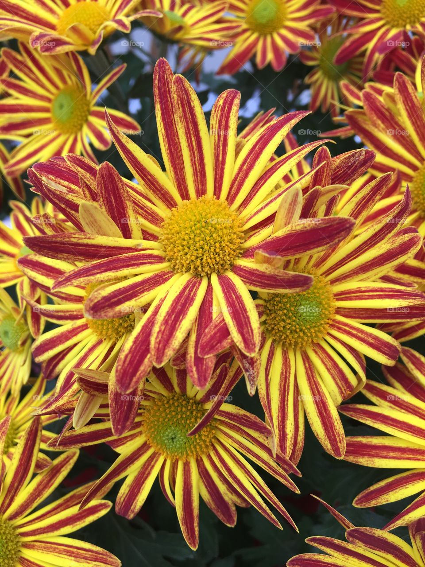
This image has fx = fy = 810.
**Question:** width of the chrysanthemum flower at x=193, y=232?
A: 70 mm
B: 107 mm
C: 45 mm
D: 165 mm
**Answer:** A

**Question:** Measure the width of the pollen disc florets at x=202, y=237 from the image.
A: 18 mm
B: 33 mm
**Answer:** A

